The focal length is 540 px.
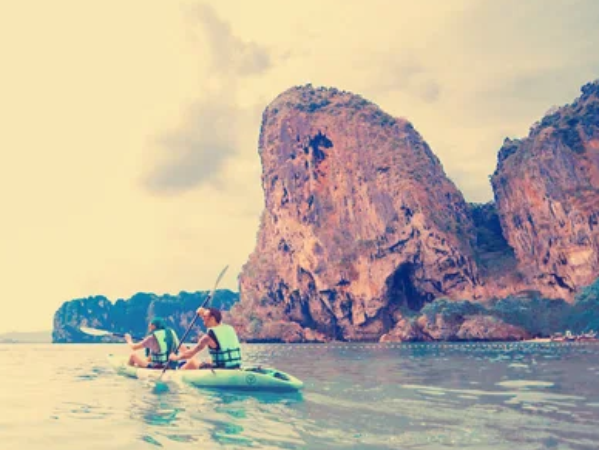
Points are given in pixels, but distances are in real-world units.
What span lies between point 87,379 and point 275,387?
11.6m

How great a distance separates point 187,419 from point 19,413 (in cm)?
471

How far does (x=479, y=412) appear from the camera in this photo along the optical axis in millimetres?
11706

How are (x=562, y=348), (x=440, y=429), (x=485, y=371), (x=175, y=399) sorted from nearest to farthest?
(x=440, y=429) < (x=175, y=399) < (x=485, y=371) < (x=562, y=348)

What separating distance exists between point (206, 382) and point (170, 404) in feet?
11.1

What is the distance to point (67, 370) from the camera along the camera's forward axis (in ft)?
106

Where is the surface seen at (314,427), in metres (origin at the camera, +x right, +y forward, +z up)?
(0.29, 10.56, -4.04)

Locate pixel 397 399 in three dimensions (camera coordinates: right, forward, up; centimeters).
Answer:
(265, 1429, -473)

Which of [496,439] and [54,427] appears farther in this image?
[54,427]

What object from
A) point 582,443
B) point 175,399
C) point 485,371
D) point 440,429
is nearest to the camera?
point 582,443

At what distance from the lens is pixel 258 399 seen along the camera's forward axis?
15.8 meters

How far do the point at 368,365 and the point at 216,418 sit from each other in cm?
2155

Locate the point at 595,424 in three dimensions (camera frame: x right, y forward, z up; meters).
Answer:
(5.52, 9.82, -3.74)

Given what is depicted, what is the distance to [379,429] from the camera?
9953 millimetres

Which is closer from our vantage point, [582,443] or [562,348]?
[582,443]

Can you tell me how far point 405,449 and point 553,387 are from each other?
11012mm

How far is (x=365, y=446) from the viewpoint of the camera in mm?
8523

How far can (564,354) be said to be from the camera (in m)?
40.7

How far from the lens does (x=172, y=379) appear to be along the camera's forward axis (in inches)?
789

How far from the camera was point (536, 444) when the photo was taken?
26.9 ft

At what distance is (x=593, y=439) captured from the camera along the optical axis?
8.44 m

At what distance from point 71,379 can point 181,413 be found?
1404 cm

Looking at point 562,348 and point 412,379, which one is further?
point 562,348
